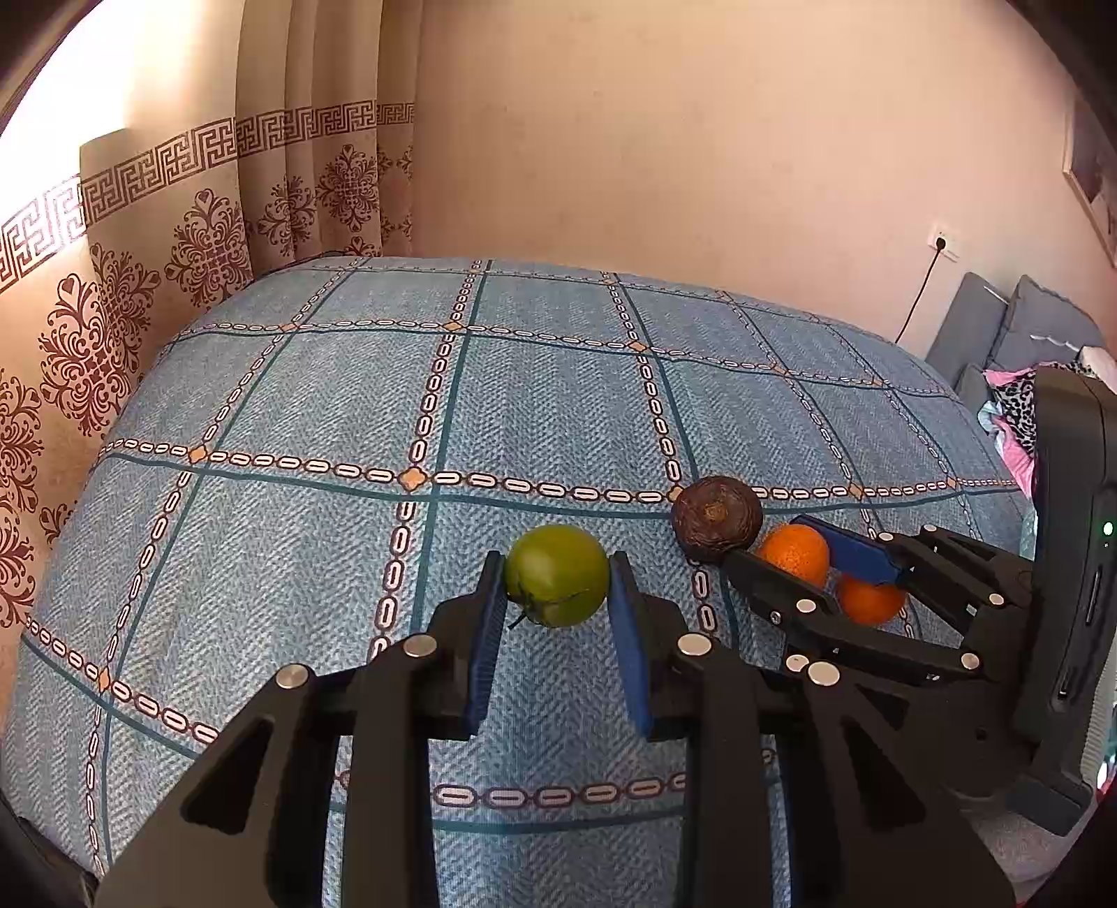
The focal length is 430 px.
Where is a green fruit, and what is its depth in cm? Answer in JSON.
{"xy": [556, 568], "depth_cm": 11.0}
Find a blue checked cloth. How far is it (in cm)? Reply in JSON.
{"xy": [315, 468], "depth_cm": 18.0}
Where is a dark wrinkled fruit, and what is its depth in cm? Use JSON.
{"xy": [715, 515], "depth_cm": 17.4}
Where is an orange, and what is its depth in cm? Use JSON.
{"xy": [796, 550], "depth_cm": 15.0}
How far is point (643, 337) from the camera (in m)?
0.307
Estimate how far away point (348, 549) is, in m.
0.159
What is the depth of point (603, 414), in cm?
23.7
